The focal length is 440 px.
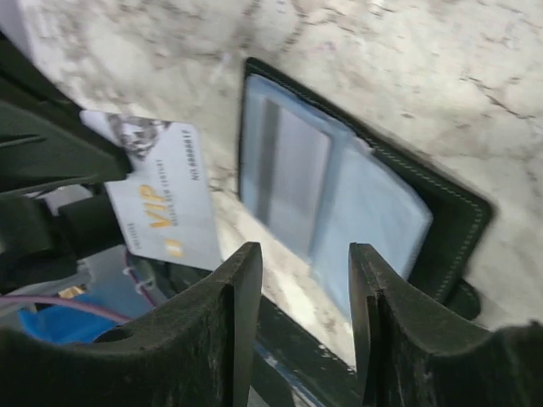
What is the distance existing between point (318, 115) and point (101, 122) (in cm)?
9.6

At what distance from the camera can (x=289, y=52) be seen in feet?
0.734

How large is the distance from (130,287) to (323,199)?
472 millimetres

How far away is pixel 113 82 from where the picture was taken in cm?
43.1

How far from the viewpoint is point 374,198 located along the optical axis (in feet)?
0.630

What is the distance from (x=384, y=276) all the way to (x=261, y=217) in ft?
0.586

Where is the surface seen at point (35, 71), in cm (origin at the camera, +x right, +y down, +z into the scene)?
(-10.1, -5.7, 20.1)

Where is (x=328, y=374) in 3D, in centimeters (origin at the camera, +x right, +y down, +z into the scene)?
(4.1, 12.0, 30.4)

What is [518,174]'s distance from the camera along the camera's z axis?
5.86 inches

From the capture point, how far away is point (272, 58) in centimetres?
23.6

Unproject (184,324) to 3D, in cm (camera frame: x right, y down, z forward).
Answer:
(-1.5, 2.2, 8.1)

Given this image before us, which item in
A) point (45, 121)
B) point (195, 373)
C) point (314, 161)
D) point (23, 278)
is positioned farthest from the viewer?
point (23, 278)

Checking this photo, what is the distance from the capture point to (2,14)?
62.1cm

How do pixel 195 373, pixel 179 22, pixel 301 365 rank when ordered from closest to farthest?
pixel 195 373, pixel 179 22, pixel 301 365

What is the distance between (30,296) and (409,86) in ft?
1.318

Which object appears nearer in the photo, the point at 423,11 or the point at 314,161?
the point at 423,11

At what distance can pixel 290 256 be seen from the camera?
290mm

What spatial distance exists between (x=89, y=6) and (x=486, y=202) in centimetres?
39.5

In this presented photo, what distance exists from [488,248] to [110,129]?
16.6 cm

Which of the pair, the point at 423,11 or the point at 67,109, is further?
the point at 67,109

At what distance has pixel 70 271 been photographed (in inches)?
18.78

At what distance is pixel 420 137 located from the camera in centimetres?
17.8

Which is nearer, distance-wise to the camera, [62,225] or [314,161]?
[314,161]
